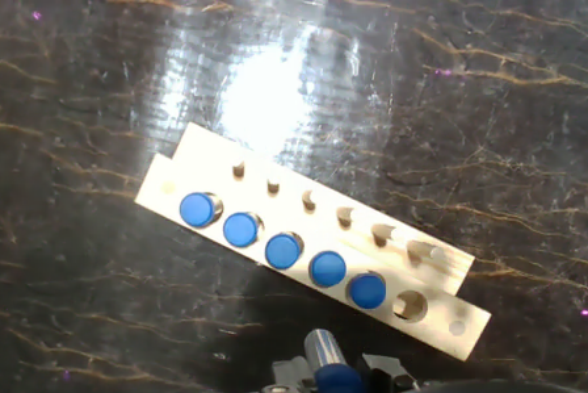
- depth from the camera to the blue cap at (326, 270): 35.6 centimetres
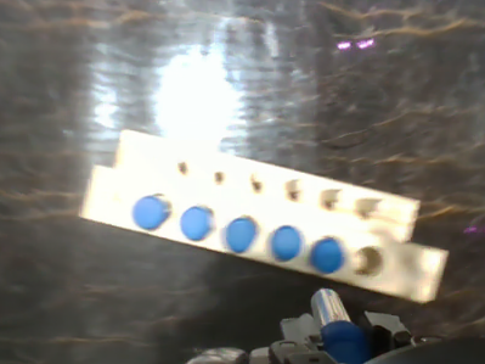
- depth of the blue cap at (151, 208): 32.0 centimetres
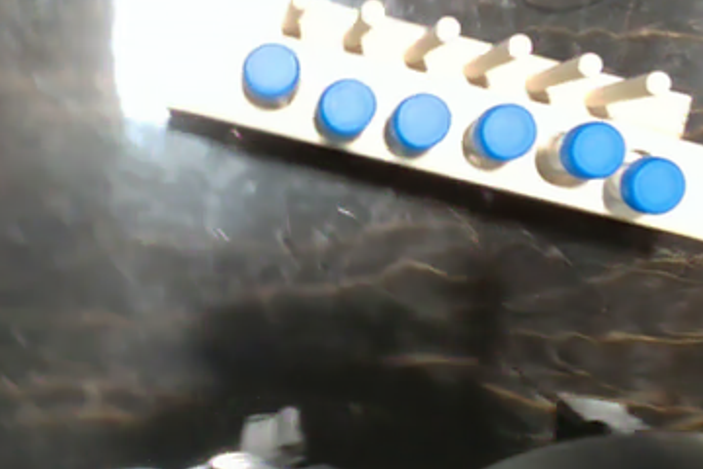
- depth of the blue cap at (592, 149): 31.3 centimetres
